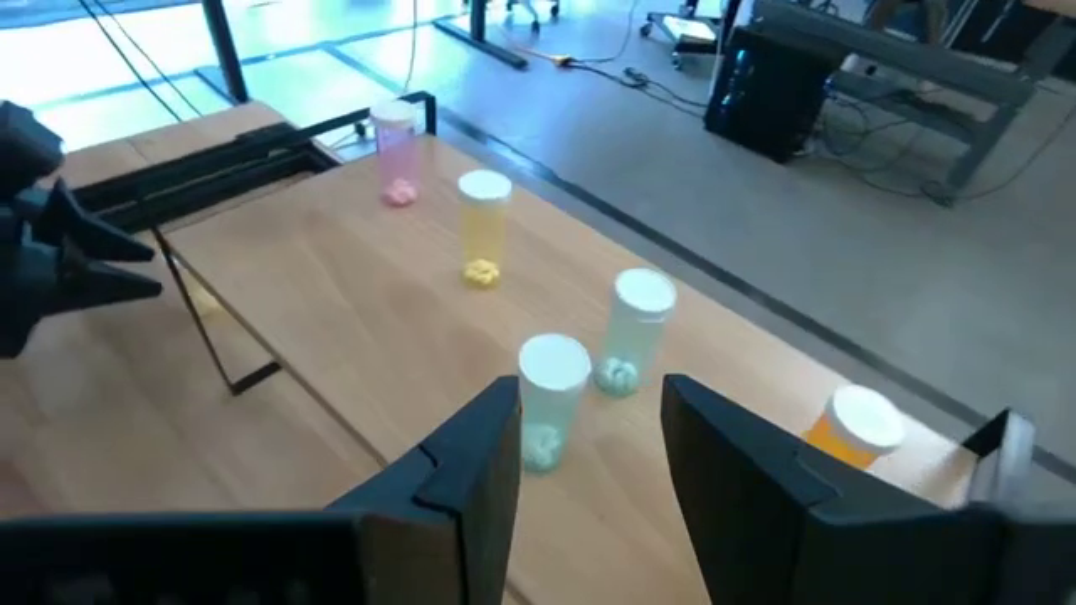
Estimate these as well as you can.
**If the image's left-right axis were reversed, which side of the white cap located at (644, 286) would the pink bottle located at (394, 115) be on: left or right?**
right

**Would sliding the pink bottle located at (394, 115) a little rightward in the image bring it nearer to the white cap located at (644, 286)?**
yes

